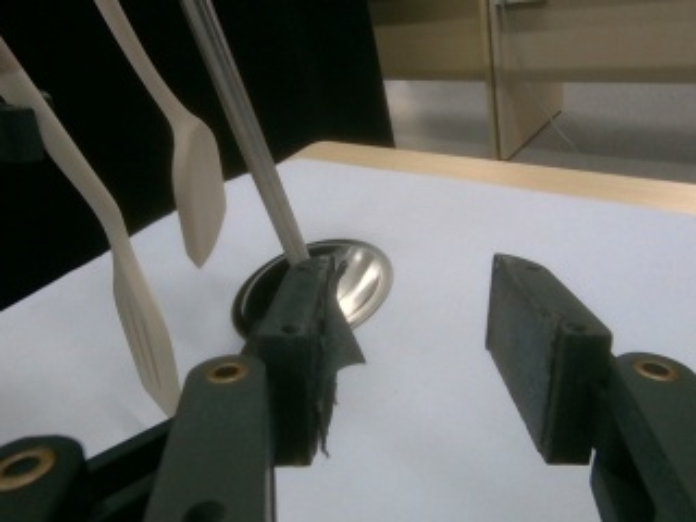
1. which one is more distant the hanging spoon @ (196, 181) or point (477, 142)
point (477, 142)
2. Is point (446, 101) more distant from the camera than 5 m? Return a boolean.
false
